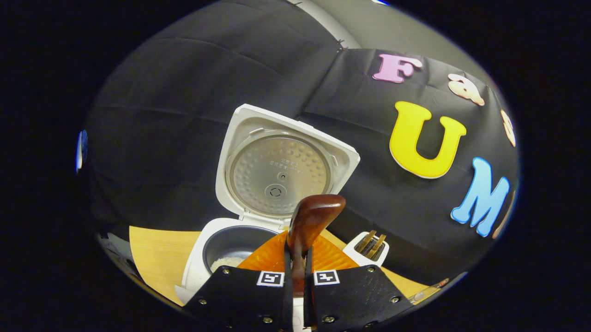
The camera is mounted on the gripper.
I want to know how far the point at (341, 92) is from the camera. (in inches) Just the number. 26.6
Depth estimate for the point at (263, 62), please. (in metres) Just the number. 0.596
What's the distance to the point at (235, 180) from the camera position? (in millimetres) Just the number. 238
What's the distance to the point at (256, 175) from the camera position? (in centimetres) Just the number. 24.2
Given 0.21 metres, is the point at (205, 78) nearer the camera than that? No.
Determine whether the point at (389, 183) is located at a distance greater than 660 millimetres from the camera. No.
